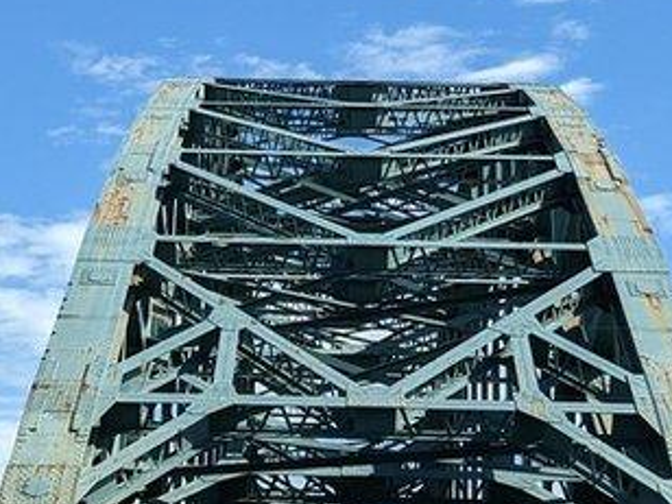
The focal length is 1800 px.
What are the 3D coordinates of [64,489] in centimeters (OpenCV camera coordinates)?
(-438, 384, 2878)

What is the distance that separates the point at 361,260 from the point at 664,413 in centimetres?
905

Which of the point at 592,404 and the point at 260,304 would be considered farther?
the point at 260,304

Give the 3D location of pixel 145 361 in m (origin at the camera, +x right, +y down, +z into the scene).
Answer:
(-3.35, 1.91, 31.38)

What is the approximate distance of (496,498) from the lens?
39843 millimetres

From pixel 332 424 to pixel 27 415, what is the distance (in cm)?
660

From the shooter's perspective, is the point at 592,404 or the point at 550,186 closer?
the point at 592,404

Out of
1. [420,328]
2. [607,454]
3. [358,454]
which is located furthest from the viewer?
[420,328]

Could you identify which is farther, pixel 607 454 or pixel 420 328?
pixel 420 328

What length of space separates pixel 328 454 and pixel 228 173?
737 centimetres

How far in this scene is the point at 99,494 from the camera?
30321mm

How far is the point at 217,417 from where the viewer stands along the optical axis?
33392 mm

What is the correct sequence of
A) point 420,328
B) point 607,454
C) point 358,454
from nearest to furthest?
1. point 607,454
2. point 358,454
3. point 420,328

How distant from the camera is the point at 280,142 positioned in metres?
42.1

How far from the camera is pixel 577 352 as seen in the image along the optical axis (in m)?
31.2

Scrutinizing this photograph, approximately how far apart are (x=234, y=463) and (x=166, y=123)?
24.0ft

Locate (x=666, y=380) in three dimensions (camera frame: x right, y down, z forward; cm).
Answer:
(559, 218, 3048)

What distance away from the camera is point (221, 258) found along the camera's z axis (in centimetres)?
3789

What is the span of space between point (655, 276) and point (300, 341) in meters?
10.5

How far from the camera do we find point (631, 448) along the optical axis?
112 ft

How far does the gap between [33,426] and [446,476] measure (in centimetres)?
905

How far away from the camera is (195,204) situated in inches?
1583

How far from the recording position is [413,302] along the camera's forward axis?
38755 mm
